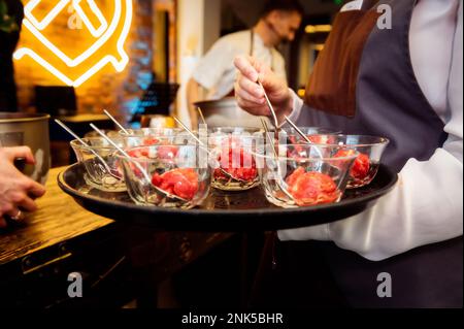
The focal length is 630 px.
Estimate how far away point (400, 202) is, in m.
0.715
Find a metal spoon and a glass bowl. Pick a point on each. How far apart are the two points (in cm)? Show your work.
Metal spoon: pixel (138, 166), depth ≈ 70.6 cm
Glass bowl: pixel (303, 174), depth ≈ 72.2 cm
Difference in the image plane ≈ 18.8 cm
Depth difference = 72.2 − 70.6 = 1.6 cm
Total distance = √(difference in the image plane² + depth difference²) = √(18.8² + 1.6²) = 18.9 cm
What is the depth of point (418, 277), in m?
0.752
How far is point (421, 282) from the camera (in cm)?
75.0
